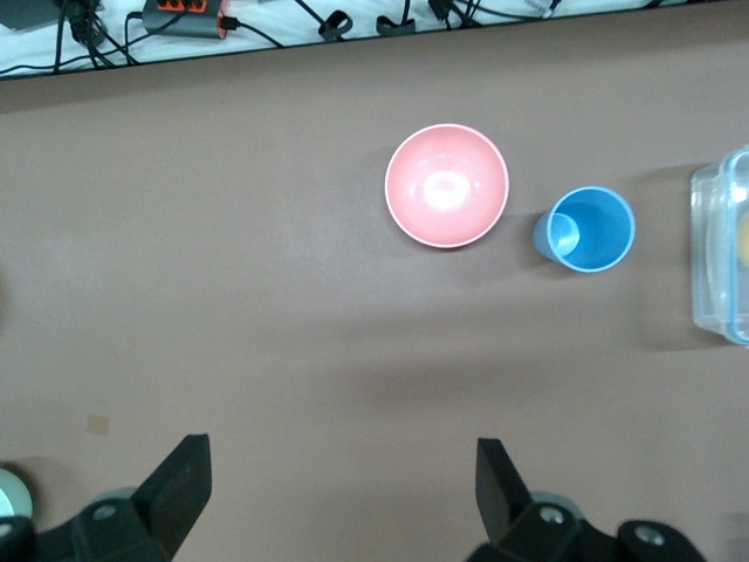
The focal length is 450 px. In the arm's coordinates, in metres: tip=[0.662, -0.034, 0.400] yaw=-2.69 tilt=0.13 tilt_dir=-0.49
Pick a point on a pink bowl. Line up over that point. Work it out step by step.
Pink bowl: pixel (447, 185)
Where the gripper would land: (391, 326)
Gap right in the image: about 0.071 m
Gap up in the image: about 0.170 m
Image right, in the arm's axes = (cos(yaw), sin(yaw)) = (cos(-2.69), sin(-2.69)) = (-0.900, -0.436)
Image up, in the arm's axes = (-sin(yaw), cos(yaw)) = (0.436, -0.900)
Move = gap right * image right + gap up * image up = 0.071 * (-0.900, -0.436) + 0.170 * (0.436, -0.900) = (0.010, -0.184) m
Goal = tip + move = (0.662, -0.034) + (0.010, -0.184) = (0.672, -0.218) m
Distance to move = sqrt(0.010^2 + (-0.184)^2) = 0.184 m
Lined up already (within 0.02 m)? 0.184 >= 0.02, so no
